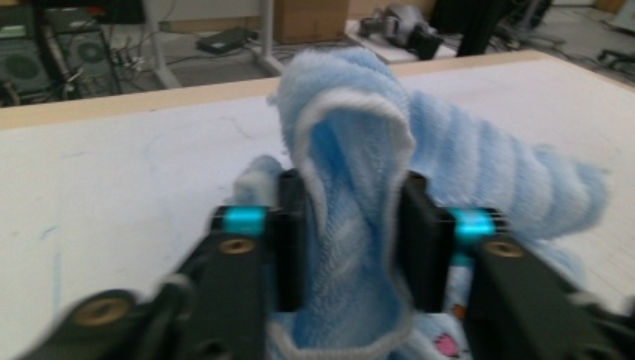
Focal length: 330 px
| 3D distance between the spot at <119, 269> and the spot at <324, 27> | 2419 mm. |
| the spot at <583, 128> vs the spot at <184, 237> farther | The spot at <583, 128>. |
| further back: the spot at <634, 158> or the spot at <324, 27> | The spot at <324, 27>. |
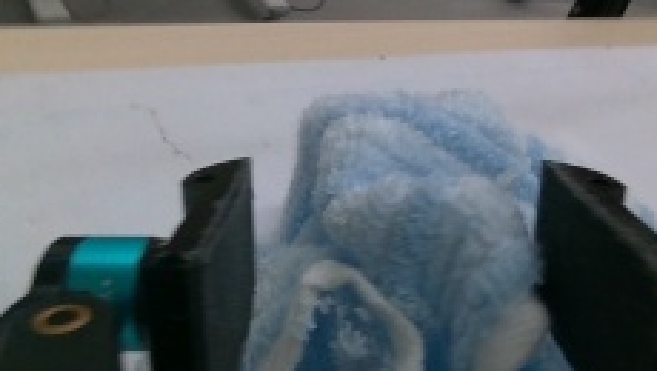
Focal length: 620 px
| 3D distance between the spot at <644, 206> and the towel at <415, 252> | 237 mm. |
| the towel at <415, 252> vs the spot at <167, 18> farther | The spot at <167, 18>. |
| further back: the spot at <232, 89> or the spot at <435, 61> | The spot at <435, 61>. |
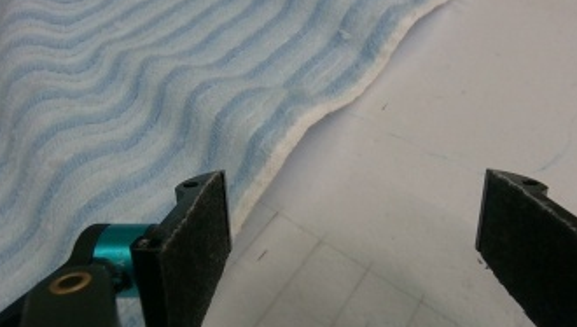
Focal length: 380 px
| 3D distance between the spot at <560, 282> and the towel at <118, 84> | 190 mm. |
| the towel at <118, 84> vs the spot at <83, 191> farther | The towel at <118, 84>. |
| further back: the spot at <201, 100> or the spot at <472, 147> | The spot at <201, 100>. |
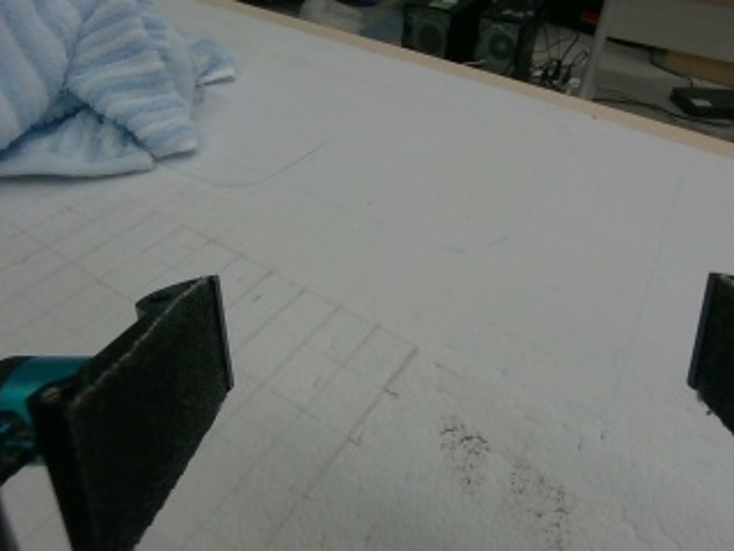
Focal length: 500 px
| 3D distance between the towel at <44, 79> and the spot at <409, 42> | 1541 mm. |
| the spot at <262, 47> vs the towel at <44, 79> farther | The spot at <262, 47>. |
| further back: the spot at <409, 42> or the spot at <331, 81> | The spot at <409, 42>. |
